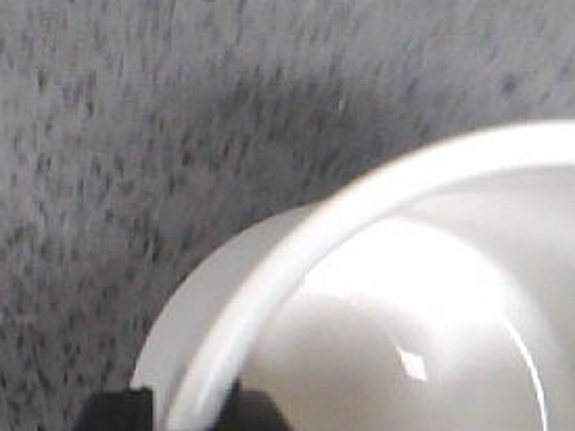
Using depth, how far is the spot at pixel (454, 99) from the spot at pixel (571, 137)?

Around 12.1 cm.

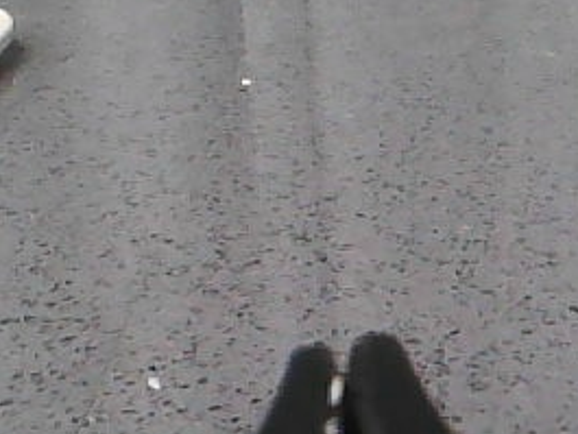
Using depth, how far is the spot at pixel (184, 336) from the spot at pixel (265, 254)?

Around 4.6 cm.

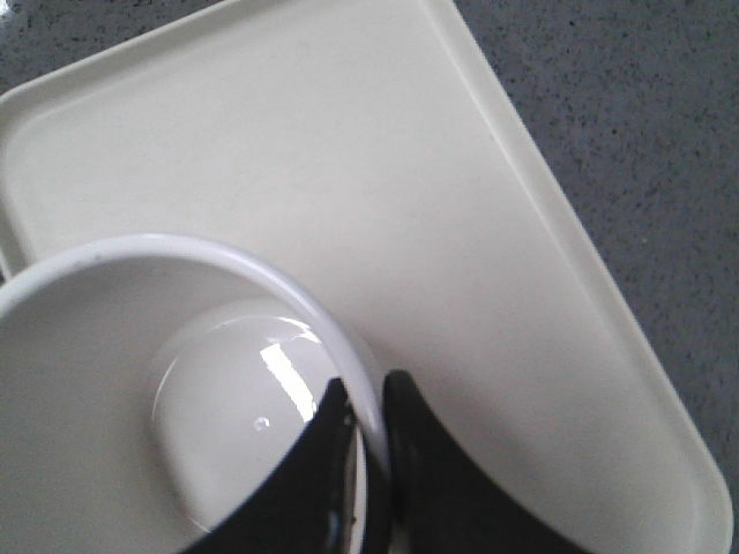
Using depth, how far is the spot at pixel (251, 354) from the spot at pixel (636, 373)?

Around 16.2 cm.

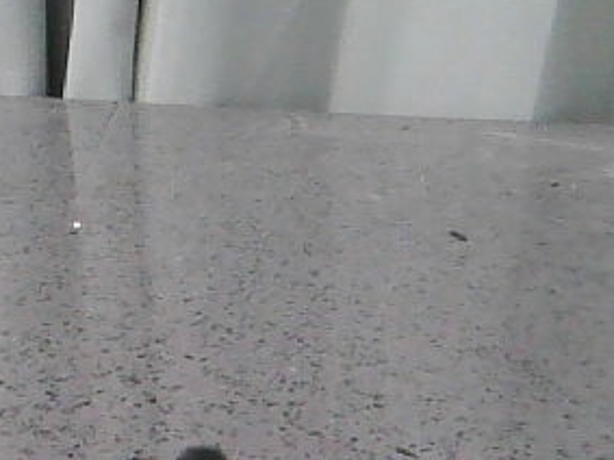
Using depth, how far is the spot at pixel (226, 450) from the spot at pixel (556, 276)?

Around 18.1 cm.

